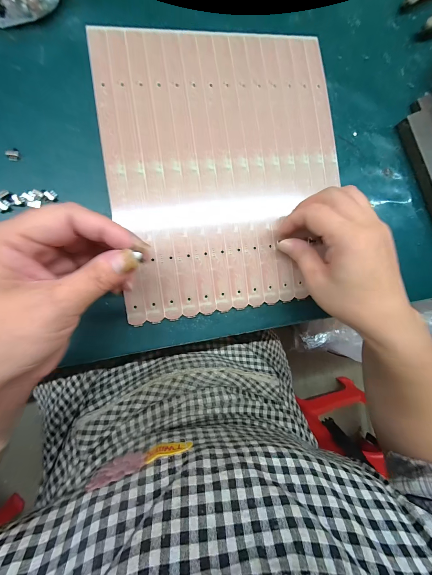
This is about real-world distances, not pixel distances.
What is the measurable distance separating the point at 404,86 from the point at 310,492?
0.431m

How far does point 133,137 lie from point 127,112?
0.025 metres

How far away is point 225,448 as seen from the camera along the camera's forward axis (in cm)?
17.9

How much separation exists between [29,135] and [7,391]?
220 millimetres

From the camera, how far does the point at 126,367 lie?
0.305m

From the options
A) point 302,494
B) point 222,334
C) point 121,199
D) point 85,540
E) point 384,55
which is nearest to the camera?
point 85,540

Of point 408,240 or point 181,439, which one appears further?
point 408,240

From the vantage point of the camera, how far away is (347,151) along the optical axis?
0.904 feet

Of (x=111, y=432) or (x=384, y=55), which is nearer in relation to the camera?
(x=111, y=432)

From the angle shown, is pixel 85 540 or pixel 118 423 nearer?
pixel 85 540

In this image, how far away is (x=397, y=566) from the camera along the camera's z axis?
0.424ft

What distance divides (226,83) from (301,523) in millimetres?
358

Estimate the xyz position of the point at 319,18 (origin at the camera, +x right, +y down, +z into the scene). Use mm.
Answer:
(116, -302, 267)

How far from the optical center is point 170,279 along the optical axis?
233 mm

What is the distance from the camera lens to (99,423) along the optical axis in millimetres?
269

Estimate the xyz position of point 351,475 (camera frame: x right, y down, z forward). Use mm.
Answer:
(97, 135, 171)

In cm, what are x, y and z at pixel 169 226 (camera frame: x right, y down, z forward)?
(-4.6, -5.9, 23.2)

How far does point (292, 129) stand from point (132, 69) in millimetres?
168

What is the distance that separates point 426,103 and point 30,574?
0.522m

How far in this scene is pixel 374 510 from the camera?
0.152 metres

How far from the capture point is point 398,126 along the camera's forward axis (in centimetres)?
28.1

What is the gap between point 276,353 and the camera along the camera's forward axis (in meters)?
0.410

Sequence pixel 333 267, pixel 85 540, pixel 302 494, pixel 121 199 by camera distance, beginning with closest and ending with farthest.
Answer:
1. pixel 85 540
2. pixel 302 494
3. pixel 333 267
4. pixel 121 199
